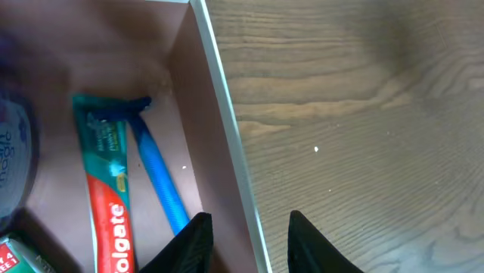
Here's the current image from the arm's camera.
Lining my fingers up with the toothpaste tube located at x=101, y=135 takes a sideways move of 9.5 centimeters to the left.
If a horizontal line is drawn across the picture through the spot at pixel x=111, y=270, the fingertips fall above it.
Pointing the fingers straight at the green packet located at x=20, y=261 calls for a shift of 11.1 centimeters to the left and 3.7 centimeters down.
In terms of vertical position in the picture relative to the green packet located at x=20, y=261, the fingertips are further up.
